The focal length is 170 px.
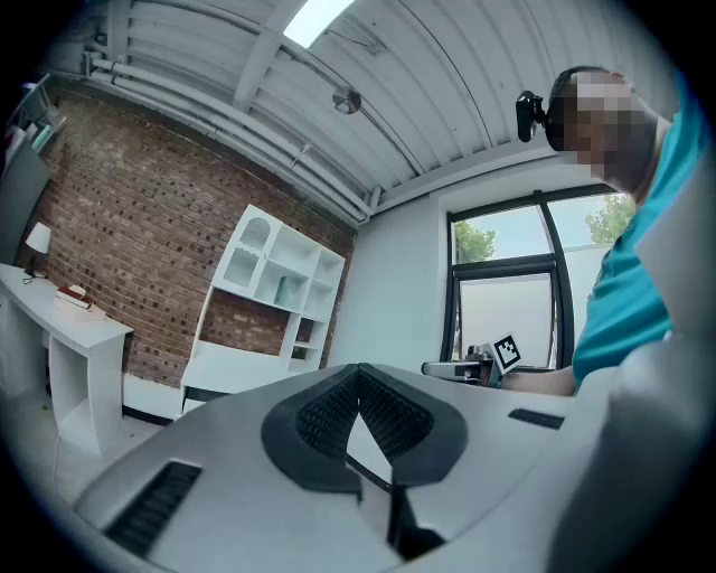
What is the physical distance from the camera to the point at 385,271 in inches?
67.73

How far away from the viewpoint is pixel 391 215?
1959 millimetres

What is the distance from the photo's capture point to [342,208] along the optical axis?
1.910 metres

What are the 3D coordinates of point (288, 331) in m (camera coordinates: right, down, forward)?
(-0.605, 0.417, 1.420)

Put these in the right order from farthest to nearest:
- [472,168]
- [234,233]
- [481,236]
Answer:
[481,236] > [472,168] > [234,233]

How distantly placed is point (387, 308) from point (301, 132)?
1.982 m

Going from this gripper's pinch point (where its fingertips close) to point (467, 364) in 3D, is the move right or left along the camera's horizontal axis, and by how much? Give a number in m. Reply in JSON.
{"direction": "right", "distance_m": 0.194}

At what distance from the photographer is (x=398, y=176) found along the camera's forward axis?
67.90 inches

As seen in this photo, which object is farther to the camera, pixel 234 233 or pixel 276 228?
pixel 276 228

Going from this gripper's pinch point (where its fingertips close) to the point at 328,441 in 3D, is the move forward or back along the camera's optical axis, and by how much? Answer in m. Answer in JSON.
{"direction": "back", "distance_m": 0.044}

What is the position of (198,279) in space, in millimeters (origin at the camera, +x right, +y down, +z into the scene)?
(-1254, -47, 1062)

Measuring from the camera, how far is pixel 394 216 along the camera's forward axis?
1.907 m

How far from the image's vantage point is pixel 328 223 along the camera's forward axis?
1989 millimetres

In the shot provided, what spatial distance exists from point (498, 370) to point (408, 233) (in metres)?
1.622

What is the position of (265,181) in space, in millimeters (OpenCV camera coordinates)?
(-926, -1061, 1460)

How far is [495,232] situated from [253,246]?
7.029ft

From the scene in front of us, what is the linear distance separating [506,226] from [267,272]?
7.394ft

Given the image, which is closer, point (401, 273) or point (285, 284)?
point (285, 284)

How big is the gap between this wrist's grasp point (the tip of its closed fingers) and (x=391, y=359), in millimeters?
1369

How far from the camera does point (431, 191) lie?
5.276 ft

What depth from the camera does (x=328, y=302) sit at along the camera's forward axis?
1.613 metres

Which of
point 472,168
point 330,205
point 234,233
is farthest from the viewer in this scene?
point 330,205

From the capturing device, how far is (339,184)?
153.8 cm

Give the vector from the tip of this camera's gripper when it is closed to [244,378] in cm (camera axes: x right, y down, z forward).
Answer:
(-73.7, 56.1, 79.6)

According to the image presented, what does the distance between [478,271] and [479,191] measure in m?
0.787

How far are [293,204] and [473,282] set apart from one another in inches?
78.24
